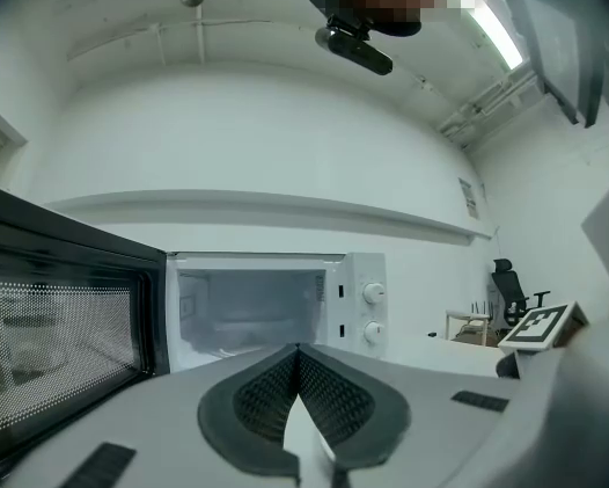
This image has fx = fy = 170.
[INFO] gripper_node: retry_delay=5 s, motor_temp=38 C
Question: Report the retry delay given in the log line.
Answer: The retry delay is 5 s.

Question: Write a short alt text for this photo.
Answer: A robot gripper faces an open white microwave in a white-walled room.

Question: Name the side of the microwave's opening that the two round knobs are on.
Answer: The right side

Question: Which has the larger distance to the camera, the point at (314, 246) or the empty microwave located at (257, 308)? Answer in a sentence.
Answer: Measured from the camera, the farther of the point at (314, 246) and the empty microwave located at (257, 308) is the point at (314, 246).

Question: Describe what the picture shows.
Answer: A wide-angle view over dark gripper fingers shows a microwave with its door swung open, with an office chair and a black-and-white square marker off to the right.

